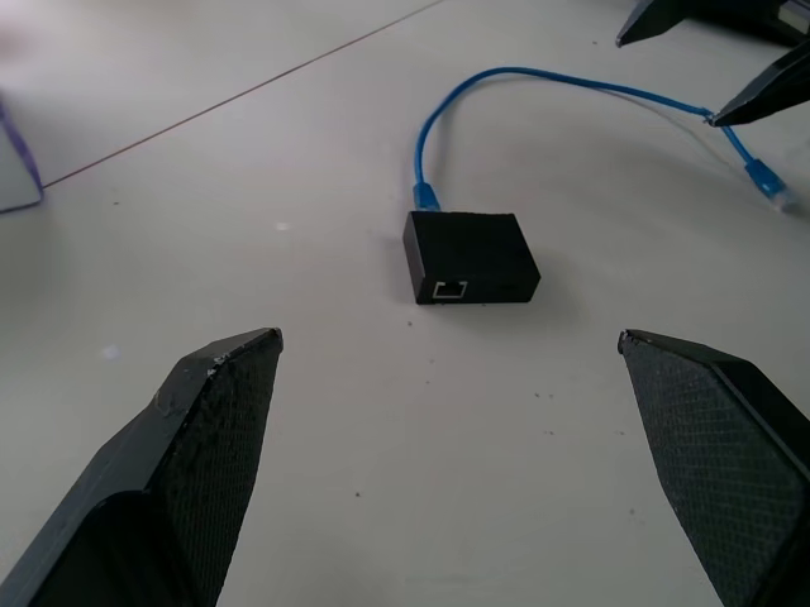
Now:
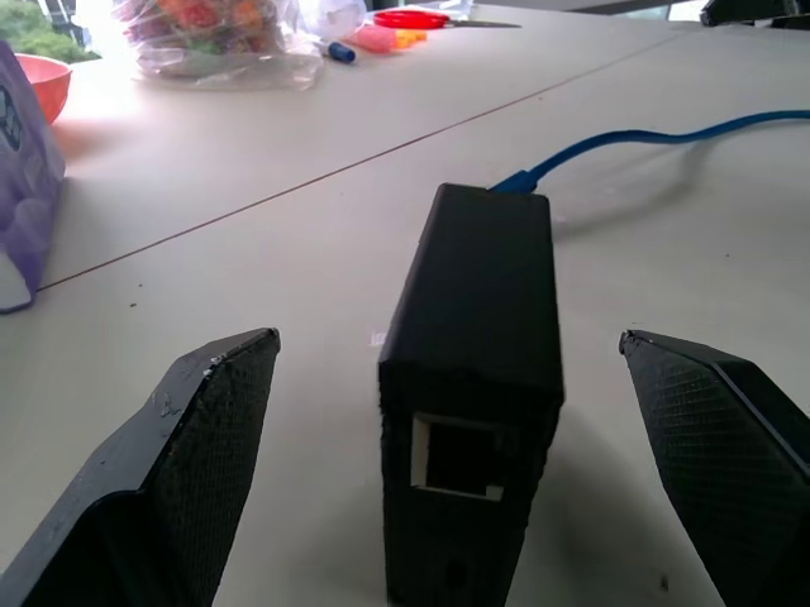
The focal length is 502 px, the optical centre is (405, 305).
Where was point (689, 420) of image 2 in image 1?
on the gripper
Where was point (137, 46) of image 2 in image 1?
out of view
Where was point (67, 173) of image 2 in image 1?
out of view
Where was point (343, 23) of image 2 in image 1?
out of view
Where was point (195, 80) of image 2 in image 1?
out of view
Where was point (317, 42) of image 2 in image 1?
out of view
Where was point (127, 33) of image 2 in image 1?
out of view
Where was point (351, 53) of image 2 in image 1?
out of view
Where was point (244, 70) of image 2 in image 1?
out of view
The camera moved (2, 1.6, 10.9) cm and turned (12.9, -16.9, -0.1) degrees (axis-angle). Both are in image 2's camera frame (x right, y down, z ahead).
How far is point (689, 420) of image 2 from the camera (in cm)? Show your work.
In image 1: it moves with the camera, so can't triangulate
Depth by eye ≈ 7.9 cm
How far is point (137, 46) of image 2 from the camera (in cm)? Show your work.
In image 1: out of view, so can't triangulate
Depth by eye ≈ 39.4 cm
